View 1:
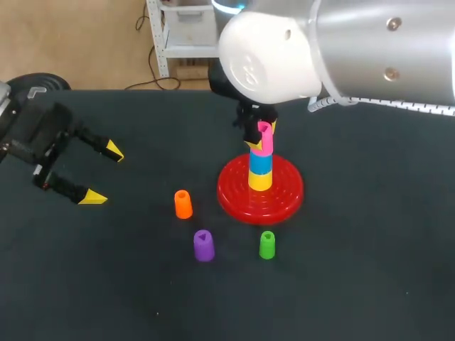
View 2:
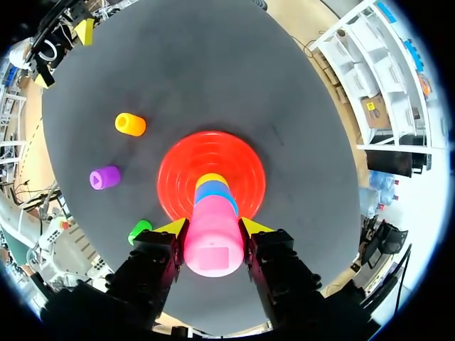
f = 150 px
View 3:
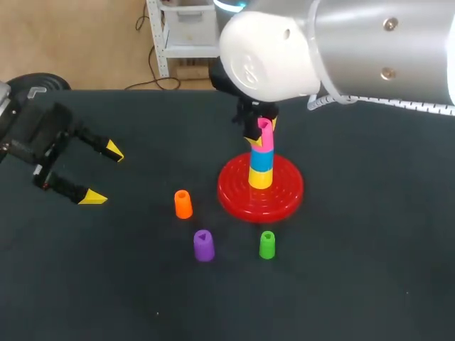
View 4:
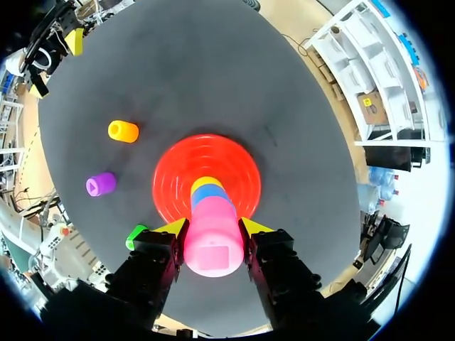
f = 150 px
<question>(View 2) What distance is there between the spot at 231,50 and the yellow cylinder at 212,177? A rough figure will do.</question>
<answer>23 cm</answer>
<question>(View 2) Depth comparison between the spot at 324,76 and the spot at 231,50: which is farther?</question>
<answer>the spot at 324,76</answer>
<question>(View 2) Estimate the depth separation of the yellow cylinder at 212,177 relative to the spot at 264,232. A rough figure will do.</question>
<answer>11 cm</answer>
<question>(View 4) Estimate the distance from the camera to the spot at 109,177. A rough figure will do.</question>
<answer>21 cm</answer>
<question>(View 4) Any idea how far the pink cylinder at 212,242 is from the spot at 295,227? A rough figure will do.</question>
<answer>25 cm</answer>
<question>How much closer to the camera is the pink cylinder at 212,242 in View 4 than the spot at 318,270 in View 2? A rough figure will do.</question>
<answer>20 cm</answer>
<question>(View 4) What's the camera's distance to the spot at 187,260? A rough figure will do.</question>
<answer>8 cm</answer>
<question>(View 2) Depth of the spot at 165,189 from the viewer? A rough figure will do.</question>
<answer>21 cm</answer>
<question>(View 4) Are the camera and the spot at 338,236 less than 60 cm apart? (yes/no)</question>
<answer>yes</answer>
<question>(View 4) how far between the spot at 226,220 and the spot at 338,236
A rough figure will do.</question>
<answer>39 cm</answer>
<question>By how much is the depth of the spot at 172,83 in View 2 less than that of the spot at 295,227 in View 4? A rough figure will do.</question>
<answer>4 cm</answer>
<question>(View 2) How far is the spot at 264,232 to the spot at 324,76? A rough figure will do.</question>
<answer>156 cm</answer>
